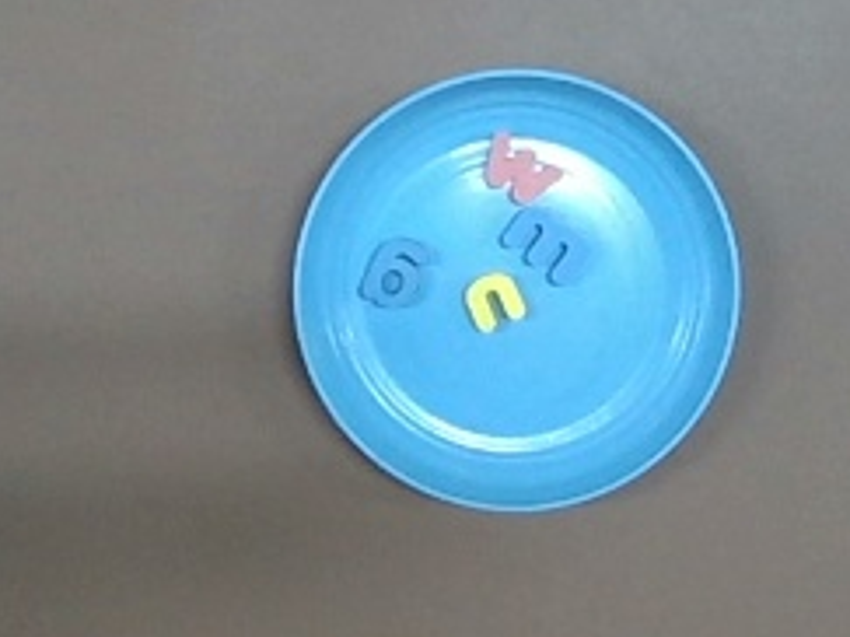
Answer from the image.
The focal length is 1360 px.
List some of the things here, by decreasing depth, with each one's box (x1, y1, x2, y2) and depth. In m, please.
1. blue plate: [294, 70, 742, 511], 0.616 m
2. blue letter: [500, 206, 591, 287], 0.615 m
3. red letter: [486, 133, 563, 206], 0.611 m

